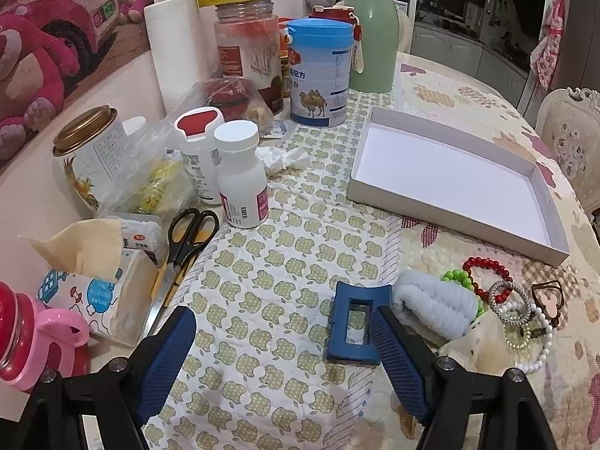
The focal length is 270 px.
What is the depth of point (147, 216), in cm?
25.2
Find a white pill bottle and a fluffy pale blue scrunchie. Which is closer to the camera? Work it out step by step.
White pill bottle: at (240, 172), depth ≈ 23.8 cm
Fluffy pale blue scrunchie: at (441, 306), depth ≈ 18.9 cm
Depths: 18.9 < 23.8
Closer to the camera: fluffy pale blue scrunchie
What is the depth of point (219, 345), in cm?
21.6
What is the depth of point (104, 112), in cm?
20.5
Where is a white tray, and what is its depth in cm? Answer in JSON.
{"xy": [420, 168], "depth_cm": 34.2}
